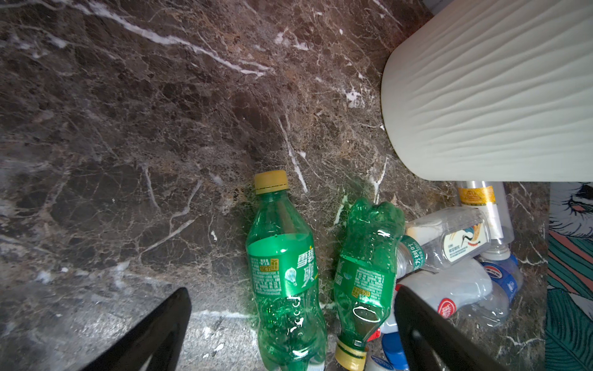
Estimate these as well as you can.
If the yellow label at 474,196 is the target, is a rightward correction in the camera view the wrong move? no
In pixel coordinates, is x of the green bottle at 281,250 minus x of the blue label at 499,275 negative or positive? negative
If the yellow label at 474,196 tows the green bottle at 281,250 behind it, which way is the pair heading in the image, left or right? right
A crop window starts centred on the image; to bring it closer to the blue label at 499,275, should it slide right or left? right
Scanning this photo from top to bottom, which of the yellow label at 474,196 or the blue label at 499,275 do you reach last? the blue label
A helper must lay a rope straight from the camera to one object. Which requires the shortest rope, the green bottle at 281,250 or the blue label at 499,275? the green bottle
